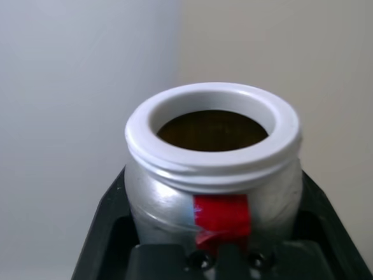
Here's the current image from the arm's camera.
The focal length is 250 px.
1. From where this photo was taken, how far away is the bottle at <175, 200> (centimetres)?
6.9cm
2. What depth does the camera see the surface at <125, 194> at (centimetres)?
8.8cm
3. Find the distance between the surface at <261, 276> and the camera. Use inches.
2.2in
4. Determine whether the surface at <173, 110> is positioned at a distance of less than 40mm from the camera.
No
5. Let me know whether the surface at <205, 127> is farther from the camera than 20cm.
No
